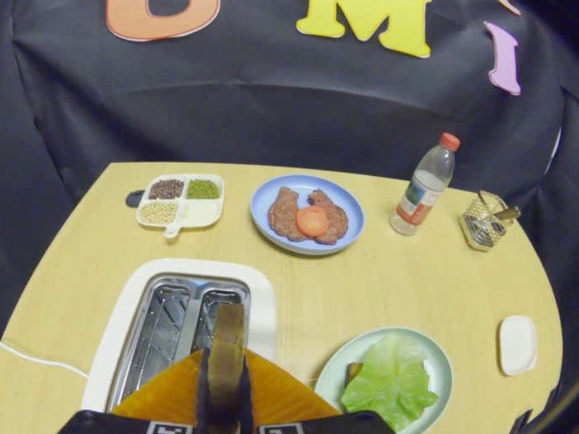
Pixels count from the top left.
the camera and the white toaster at 120,322 less than 9 centimeters apart? Reply YES or NO.
NO

Estimate, in the real 3D scene, the distance from the worktop at 357,288 to the white toaster at 120,322. Reply in plain English.
It's about 35.3 centimeters.

Depth to the leafy greens at 391,381, please. Reply in plain English.
About 26.6 centimeters from the camera.

what is distance between the bottle at 425,185 and the pale green plate at 438,360
Reply in plain English.
approx 32.6 centimeters

